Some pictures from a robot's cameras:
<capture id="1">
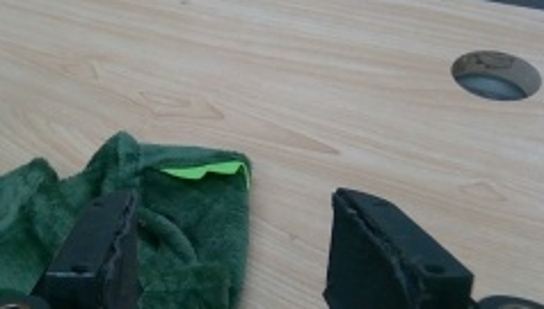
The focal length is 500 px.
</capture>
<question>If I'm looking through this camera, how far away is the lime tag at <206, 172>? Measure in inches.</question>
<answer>around 9.6 inches</answer>
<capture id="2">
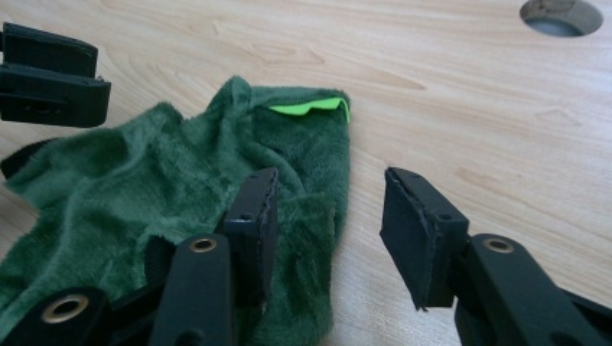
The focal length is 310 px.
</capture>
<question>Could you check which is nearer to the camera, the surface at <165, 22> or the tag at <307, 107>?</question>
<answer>the tag at <307, 107></answer>
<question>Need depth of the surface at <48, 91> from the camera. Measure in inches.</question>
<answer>around 5.5 inches</answer>
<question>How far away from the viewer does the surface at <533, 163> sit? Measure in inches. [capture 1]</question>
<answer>around 11.0 inches</answer>
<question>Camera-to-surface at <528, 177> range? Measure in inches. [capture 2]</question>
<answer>around 6.2 inches</answer>
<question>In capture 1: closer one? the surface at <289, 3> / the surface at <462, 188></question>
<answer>the surface at <462, 188></answer>
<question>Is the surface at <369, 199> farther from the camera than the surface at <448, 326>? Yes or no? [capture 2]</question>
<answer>yes</answer>
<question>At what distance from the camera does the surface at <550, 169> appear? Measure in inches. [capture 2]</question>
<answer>around 6.2 inches</answer>
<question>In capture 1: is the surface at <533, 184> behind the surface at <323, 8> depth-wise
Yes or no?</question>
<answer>no</answer>
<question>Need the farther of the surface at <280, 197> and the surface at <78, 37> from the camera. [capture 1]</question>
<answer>the surface at <78, 37></answer>
